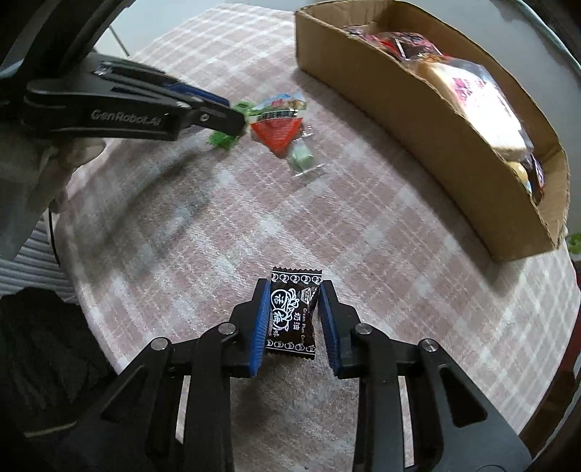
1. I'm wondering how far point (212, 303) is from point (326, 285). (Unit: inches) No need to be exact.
roughly 3 in
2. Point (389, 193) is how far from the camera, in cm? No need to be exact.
Around 14 cm.
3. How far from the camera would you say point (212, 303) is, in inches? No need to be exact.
Approximately 5 in.
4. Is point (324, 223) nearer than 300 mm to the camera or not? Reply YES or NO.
YES.
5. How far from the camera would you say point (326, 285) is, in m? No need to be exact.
0.11 m from the camera.
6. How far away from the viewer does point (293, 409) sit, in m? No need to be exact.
Roughly 0.11 m.
